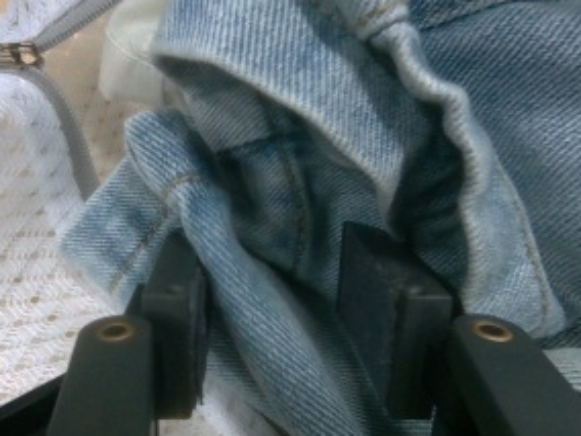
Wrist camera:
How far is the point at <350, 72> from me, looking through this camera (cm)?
7.2 centimeters.
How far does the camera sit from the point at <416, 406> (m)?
That's 0.069 meters.
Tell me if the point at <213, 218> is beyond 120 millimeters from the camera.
no
